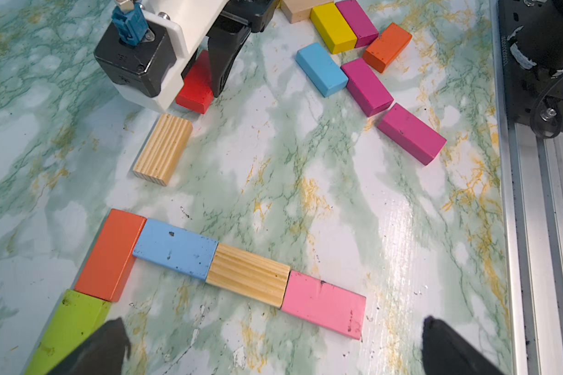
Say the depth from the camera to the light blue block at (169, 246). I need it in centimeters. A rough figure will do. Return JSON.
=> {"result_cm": 24}
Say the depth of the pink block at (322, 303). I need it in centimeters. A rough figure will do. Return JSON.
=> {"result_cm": 23}
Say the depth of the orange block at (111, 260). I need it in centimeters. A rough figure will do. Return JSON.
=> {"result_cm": 23}
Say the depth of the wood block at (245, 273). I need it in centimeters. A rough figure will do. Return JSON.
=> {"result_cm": 24}
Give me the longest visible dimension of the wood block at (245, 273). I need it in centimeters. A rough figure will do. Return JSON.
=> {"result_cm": 6}
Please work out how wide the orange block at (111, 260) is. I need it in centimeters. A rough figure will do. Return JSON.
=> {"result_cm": 3}
